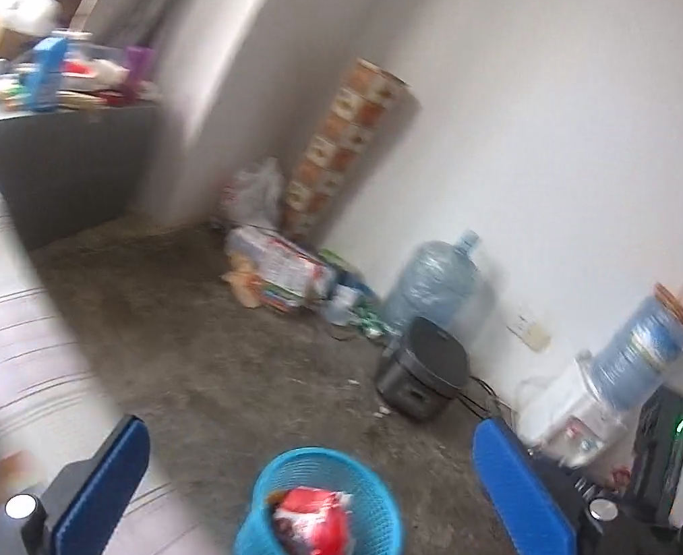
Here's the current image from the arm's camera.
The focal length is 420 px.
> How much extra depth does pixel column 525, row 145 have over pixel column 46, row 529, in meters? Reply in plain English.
It's 1.25 m deeper.
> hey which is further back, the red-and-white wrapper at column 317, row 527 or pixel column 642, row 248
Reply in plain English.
Pixel column 642, row 248 is farther.
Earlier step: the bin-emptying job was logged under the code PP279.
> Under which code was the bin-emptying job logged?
PP279
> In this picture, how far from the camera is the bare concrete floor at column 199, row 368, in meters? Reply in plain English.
The depth is 0.92 m.
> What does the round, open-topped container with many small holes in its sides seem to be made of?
It seems to be made of plastic.
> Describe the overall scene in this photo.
A tilted view of a room shows a bare grey floor and pale walls, with household items and clutter along the wall. A blue basket holding something red and white sits on the floor between two blue gripper pads. A striped pale fabric surface is on the left, and a cluttered ledge is at the upper left.
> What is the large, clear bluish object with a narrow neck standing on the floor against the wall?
A large water jug
